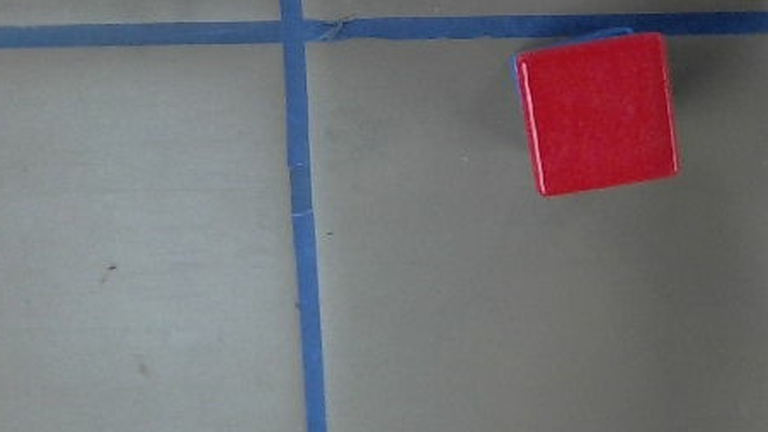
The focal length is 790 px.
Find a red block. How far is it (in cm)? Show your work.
Pixel: (596, 94)
Opposite edges: (526, 125), (671, 101)
Apparent size = sqrt((671 - 526)**2 + (125 - 101)**2) = 147 px
True size ~ 5.6 cm
Distance from the camera = focal length * true size / apparent size = 790 * 5.6 / 147 = 30.1 cm
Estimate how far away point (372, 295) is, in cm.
37.8
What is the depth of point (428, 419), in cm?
39.0
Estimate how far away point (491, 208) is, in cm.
36.9
